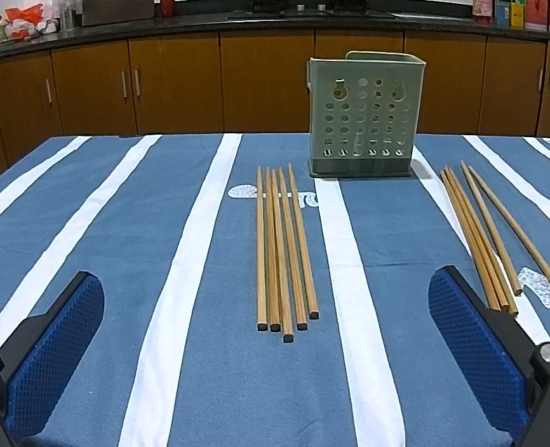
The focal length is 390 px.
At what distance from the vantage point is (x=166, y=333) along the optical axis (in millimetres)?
260

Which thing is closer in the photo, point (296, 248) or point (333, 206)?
point (296, 248)

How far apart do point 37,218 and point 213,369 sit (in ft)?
0.924

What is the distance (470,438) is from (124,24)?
1.939 m

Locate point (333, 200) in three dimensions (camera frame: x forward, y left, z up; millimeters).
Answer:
(422, -63, 25)

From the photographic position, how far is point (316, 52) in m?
1.441

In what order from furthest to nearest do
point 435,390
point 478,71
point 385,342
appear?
point 478,71 > point 385,342 > point 435,390

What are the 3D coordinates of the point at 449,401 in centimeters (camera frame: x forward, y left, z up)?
(20.5, -10.4, -11.2)

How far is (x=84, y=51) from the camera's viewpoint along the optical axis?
54.08 inches

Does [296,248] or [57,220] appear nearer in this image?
[296,248]

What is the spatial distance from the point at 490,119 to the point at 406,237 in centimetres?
162.2

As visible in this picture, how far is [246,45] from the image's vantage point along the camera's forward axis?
1414mm

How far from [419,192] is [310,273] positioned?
0.197 metres

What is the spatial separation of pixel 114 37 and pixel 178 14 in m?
0.600

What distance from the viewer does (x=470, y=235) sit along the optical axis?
344mm

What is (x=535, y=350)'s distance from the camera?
73 millimetres

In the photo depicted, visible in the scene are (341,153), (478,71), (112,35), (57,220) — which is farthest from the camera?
(478,71)

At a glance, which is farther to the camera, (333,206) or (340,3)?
(340,3)

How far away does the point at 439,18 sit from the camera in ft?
5.727

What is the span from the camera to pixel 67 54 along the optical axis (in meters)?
1.372

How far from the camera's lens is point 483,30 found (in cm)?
139.9

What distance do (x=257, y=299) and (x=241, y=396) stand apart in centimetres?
8.3

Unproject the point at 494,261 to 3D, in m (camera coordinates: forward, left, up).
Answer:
(0.308, -0.193, -0.040)
